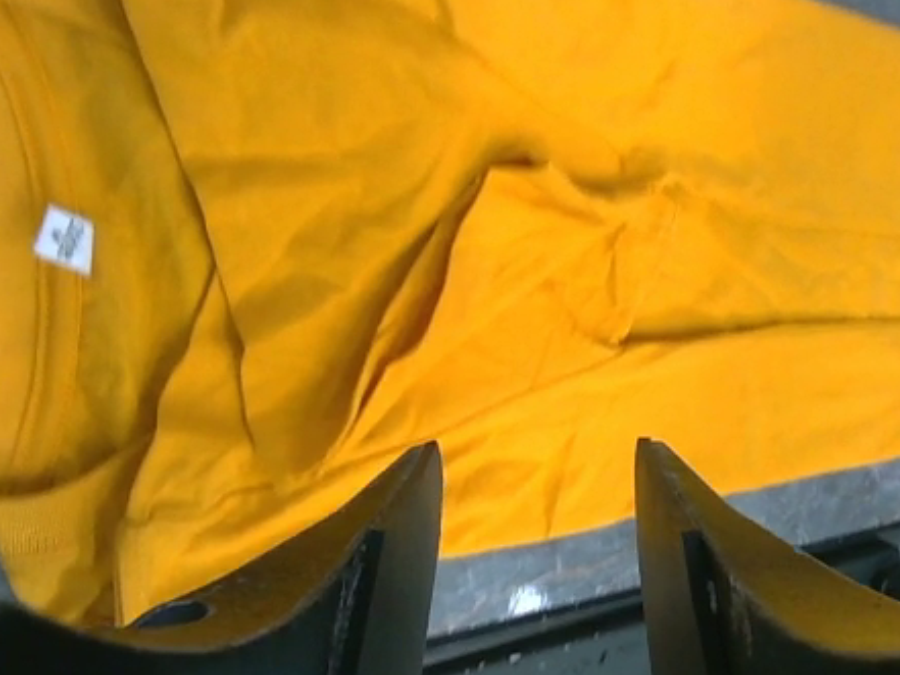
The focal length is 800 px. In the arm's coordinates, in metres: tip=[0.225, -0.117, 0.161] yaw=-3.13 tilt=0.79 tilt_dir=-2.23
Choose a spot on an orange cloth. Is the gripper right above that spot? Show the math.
Orange cloth: at (425, 158)
Spot straight below the gripper: (314, 315)
Gap right in the image ≈ 0.041 m
Gap up in the image ≈ 0.050 m
Image right, in the arm's axes = (cos(yaw), sin(yaw)) = (cos(-3.13), sin(-3.13)) = (-1.000, -0.012)
Image up, in the arm's axes = (-sin(yaw), cos(yaw)) = (0.012, -1.000)
Move = gap right × image right + gap up × image up = 0.041 × (-1.000, -0.012) + 0.050 × (0.012, -1.000) = (-0.040, -0.050) m
Goal = tip + move = (0.225, -0.117) + (-0.040, -0.050) = (0.185, -0.167) m
Distance to move = √((-0.040)² + (-0.050)²) = 0.064 m
Lined up (within 0.02 m)? 0.064 ≥ 0.02, so no
